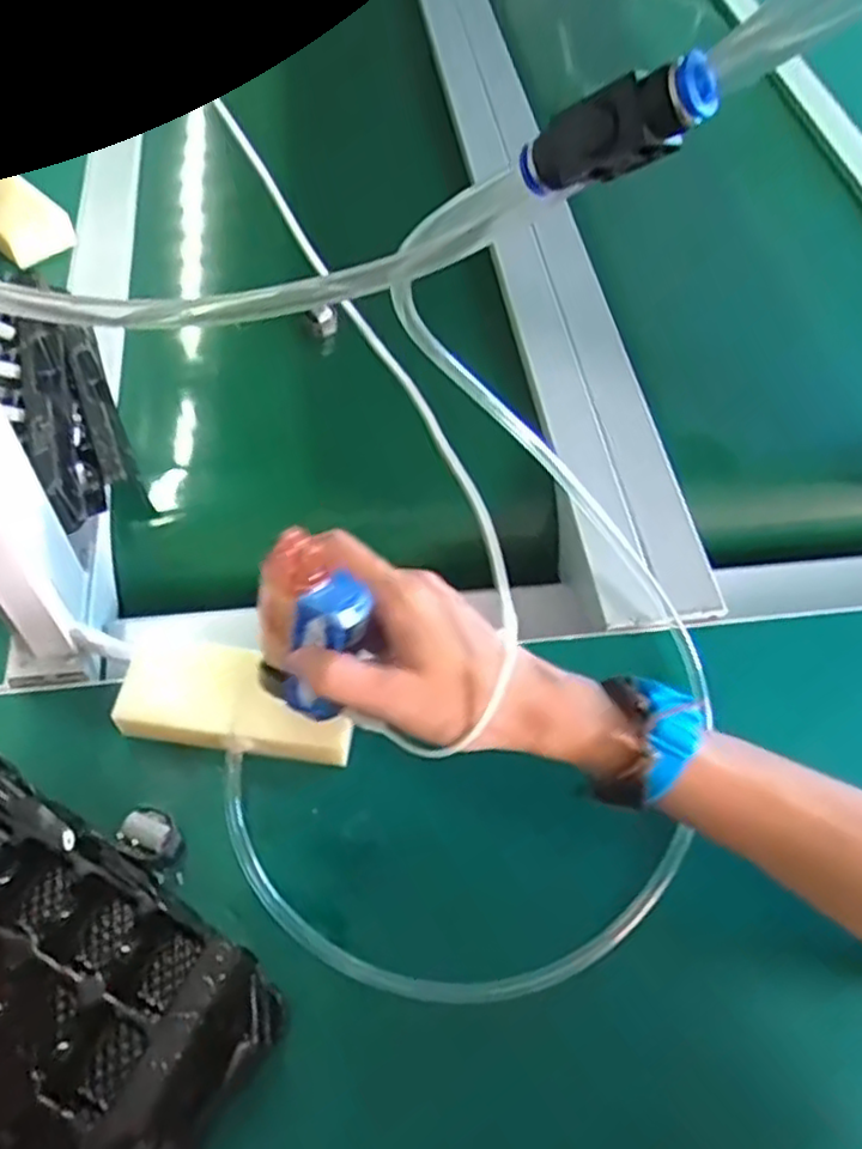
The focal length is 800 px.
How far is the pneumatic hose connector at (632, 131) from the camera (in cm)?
18.8
